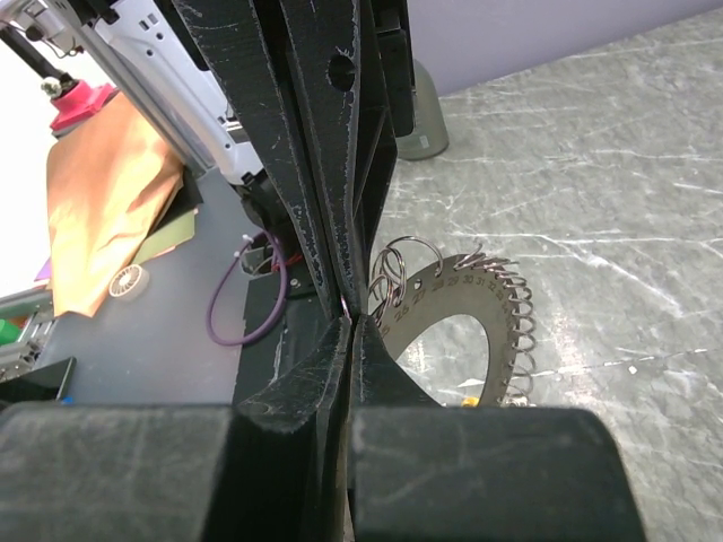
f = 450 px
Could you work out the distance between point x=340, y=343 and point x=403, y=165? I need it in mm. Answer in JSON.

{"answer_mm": 581}

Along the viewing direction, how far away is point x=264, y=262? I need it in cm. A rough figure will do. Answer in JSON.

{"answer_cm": 63}

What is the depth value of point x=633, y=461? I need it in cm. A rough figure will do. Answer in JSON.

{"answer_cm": 35}

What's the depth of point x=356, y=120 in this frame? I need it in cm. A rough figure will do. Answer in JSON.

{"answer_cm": 13}

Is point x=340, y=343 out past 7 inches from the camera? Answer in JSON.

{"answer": false}

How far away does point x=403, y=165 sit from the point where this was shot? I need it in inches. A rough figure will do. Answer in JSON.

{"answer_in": 26}

